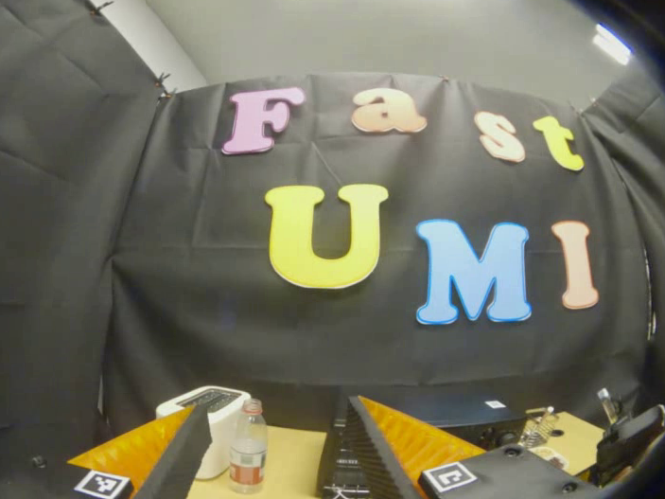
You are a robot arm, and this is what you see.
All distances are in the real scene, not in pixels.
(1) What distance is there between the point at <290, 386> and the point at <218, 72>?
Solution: Just about 2817 mm.
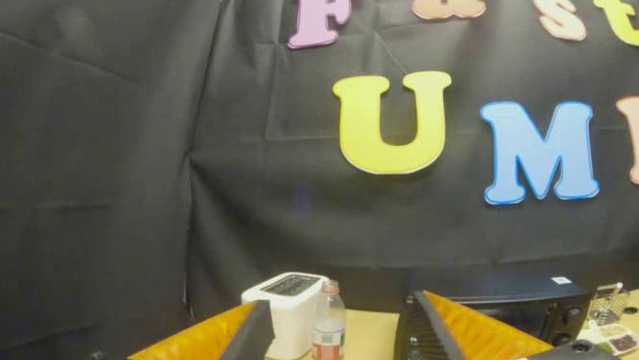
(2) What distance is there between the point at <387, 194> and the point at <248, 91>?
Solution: Just about 630 mm.
